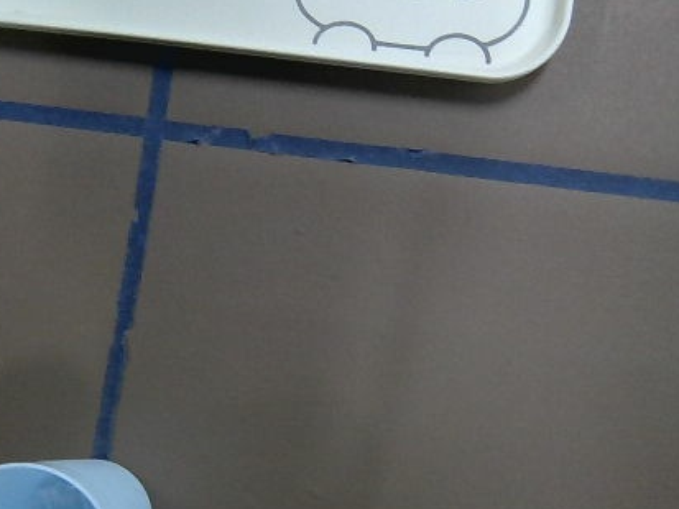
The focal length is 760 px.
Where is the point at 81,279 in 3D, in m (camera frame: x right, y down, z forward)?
(-0.129, 0.013, 0.372)

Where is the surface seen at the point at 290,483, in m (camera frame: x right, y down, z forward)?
(-0.023, 0.109, 0.355)

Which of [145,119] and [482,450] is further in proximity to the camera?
[145,119]

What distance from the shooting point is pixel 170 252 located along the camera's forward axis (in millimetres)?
371

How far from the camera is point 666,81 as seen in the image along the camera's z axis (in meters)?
0.369

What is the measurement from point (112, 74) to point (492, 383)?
240mm

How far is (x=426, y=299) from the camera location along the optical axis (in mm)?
362

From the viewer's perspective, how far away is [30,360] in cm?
36.8

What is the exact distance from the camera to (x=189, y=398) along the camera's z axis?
362 mm

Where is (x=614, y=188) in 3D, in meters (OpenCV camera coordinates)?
(0.127, -0.030, 0.364)

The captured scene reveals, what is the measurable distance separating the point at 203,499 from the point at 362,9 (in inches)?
9.85

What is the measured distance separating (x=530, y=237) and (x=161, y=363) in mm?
186

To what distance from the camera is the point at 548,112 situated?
1.214ft

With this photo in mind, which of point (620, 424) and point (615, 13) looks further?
point (615, 13)

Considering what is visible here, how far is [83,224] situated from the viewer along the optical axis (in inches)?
14.77

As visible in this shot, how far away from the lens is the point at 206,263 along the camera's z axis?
370 mm

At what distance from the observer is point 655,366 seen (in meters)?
0.354

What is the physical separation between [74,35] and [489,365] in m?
0.263

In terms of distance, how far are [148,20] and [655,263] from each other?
270 mm

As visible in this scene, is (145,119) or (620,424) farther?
(145,119)

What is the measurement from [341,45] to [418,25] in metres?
0.038
